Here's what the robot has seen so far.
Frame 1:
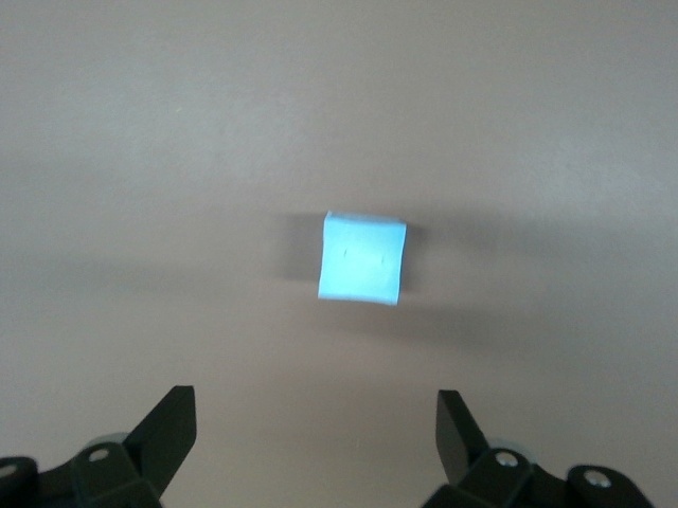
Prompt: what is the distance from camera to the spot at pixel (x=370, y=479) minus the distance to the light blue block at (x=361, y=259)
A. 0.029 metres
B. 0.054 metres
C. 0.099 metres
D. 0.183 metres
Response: C

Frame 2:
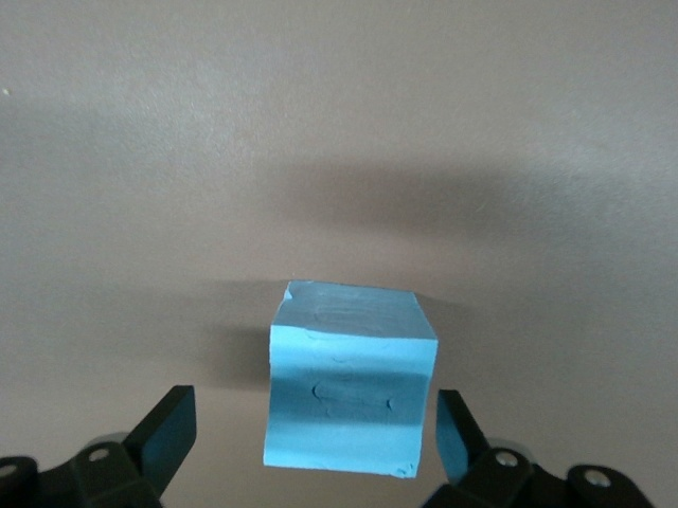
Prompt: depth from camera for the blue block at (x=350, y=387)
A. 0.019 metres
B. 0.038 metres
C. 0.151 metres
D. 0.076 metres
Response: C

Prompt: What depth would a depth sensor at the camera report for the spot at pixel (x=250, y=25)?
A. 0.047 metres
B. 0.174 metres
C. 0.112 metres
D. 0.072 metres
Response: B

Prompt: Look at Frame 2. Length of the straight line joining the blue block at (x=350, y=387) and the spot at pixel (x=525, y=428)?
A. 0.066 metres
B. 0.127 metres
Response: B

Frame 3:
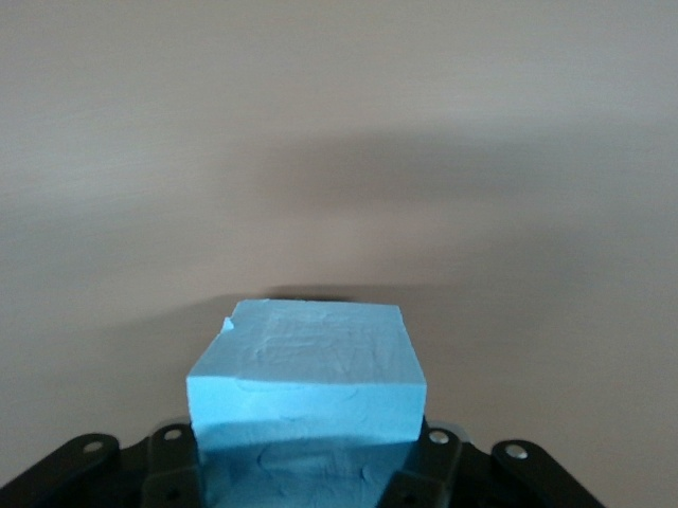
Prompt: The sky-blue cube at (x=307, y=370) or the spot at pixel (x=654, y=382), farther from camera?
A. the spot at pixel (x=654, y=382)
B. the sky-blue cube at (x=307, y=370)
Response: A

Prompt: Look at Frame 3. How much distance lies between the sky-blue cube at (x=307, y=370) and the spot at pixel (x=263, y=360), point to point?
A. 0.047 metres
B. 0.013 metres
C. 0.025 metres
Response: B

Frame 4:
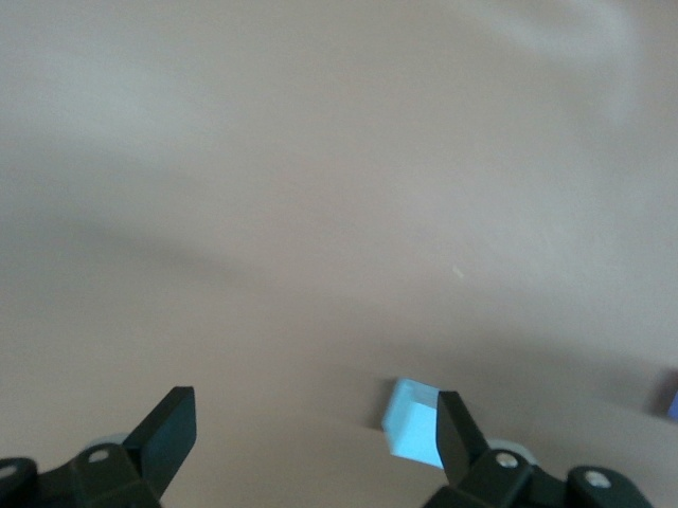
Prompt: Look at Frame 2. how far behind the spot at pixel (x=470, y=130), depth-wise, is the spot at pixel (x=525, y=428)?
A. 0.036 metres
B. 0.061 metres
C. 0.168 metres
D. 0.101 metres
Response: A

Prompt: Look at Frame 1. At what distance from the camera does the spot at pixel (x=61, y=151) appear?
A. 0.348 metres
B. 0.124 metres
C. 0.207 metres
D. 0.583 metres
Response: A

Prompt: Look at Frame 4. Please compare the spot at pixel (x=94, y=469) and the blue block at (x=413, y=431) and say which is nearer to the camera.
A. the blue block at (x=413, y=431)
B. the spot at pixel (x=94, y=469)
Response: B

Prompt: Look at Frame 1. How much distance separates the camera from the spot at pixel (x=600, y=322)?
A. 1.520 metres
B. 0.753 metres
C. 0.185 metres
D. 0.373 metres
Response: D

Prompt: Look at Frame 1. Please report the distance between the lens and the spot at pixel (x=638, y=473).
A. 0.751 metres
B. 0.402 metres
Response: B

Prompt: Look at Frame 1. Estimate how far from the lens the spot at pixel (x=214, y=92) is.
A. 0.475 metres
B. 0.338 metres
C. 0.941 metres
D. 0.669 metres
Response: B

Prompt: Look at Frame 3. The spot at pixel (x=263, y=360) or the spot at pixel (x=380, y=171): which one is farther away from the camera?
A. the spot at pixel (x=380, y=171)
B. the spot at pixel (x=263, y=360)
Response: A

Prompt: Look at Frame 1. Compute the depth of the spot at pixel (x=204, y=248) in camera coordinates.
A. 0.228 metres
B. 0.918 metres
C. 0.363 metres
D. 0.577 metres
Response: C

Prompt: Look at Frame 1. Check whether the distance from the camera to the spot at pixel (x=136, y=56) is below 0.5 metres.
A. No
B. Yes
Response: B

